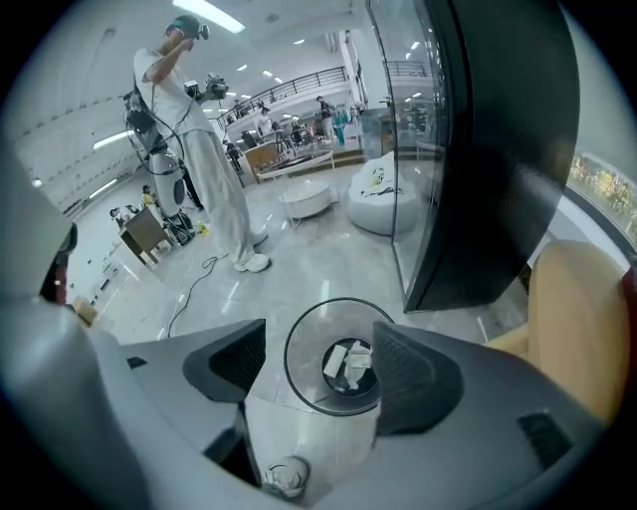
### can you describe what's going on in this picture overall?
it's a fisheye view from a gripper over a shiny floor in a big, bright indoor space, with a round bin holding some white scraps between the jaws. a person in light clothes stands on the left with gear strapped on, and there's a tall dark panel on the right. more people and furniture are in the background, below a railed upper level.

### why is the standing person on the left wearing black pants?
they're not, the pants are white or light grey

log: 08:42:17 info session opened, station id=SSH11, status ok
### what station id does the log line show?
SSH11

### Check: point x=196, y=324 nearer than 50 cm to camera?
nope

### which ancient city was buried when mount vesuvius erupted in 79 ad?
pompeii was buried by the eruption, along with nearby towns like herculaneum.

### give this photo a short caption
gripper reaching over a small bin indoors

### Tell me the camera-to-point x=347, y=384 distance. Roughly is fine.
38 cm

